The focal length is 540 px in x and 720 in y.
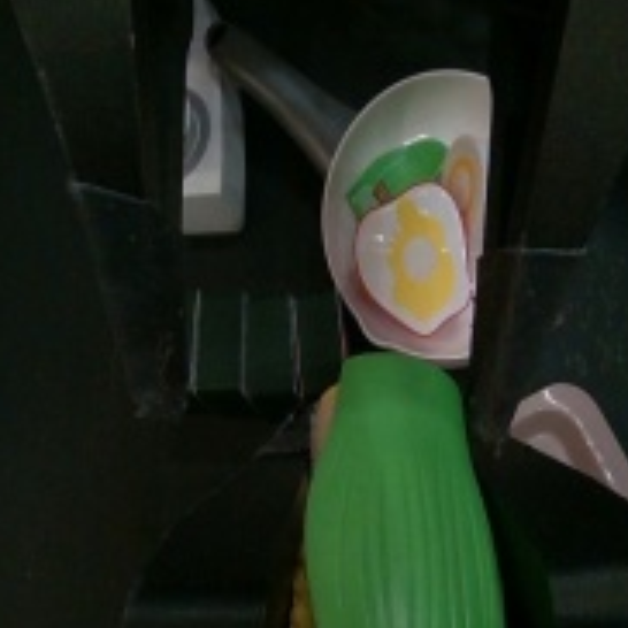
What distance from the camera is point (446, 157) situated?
0.279 m

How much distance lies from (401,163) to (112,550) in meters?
0.209

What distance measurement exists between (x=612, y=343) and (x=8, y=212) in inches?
14.15

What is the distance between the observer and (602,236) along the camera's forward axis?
27.8cm

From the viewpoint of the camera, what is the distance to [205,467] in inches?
10.92

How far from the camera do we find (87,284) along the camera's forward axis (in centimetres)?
32.7

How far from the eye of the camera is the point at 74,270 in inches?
13.10

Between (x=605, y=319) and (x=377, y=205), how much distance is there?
12.2cm

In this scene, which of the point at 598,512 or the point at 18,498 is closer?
the point at 598,512

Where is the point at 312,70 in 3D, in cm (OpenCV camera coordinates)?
(0.0, -11.4, 34.7)

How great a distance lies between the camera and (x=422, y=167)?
11.05 inches

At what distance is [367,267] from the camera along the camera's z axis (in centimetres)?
25.8

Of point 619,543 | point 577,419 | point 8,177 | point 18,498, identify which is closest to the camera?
point 619,543

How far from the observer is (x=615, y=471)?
0.760ft

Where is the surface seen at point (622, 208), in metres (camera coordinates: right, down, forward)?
(0.165, -0.042, 0.281)

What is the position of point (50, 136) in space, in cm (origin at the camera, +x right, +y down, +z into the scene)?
(-17.3, -8.7, 37.2)

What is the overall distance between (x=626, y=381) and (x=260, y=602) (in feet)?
0.788

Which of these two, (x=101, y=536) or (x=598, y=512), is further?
(x=101, y=536)

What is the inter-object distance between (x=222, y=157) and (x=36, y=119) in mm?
157

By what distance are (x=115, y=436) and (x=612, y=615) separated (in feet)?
0.883

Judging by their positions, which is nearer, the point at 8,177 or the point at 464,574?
the point at 464,574

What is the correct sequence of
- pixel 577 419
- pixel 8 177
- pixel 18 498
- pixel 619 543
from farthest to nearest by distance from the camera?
pixel 8 177 → pixel 18 498 → pixel 577 419 → pixel 619 543

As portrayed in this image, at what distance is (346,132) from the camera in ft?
0.948
